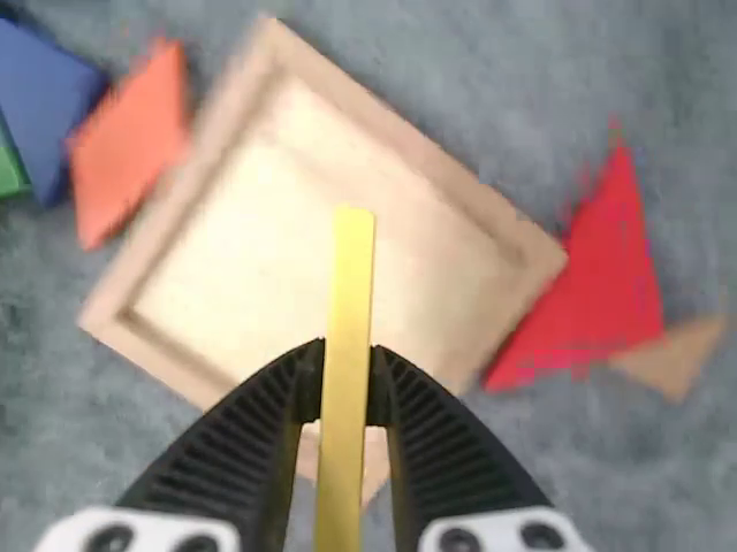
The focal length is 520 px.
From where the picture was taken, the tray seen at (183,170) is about 17 cm away.
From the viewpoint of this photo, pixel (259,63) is 17 cm away.
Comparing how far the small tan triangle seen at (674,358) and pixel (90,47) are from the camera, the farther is the small tan triangle seen at (674,358).
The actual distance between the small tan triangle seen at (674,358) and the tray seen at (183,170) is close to 19 cm.
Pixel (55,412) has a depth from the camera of 20 cm.
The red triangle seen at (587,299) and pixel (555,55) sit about 9 cm from each other.
